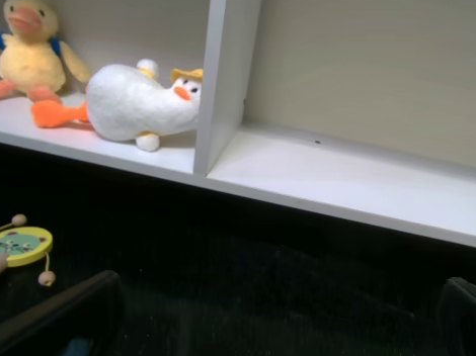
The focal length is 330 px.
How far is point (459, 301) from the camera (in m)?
0.086
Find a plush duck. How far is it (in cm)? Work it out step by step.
Pixel: (138, 110)
Opposite edges: (110, 138), (123, 64)
Size in the image = √((123 − 110)² + (138 − 64)²) = 75 px
Physical size ≈ 7.5 cm
Depth = focal length × physical size ÷ size in the image = 330 × 7.5 ÷ 75 = 33.0 cm
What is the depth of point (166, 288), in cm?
29.4
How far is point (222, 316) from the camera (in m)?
0.280
